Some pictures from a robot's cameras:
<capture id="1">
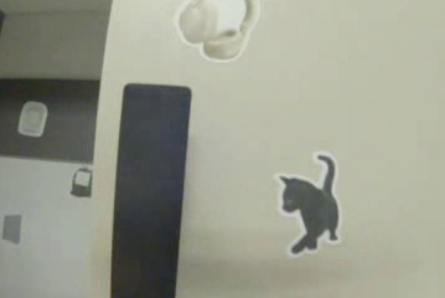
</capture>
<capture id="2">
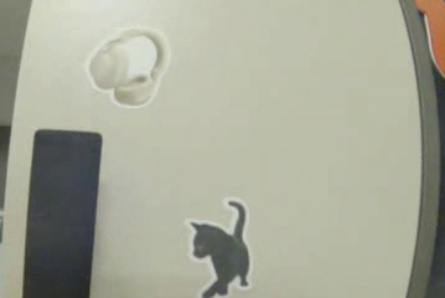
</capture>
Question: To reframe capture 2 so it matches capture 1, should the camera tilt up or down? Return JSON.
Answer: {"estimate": "down"}

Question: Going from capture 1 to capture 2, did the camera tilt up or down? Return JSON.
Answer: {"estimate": "up"}

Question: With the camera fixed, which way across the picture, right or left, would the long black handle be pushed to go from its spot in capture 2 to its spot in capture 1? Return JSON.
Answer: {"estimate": "right"}

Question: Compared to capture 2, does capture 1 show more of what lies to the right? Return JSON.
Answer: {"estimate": "no"}

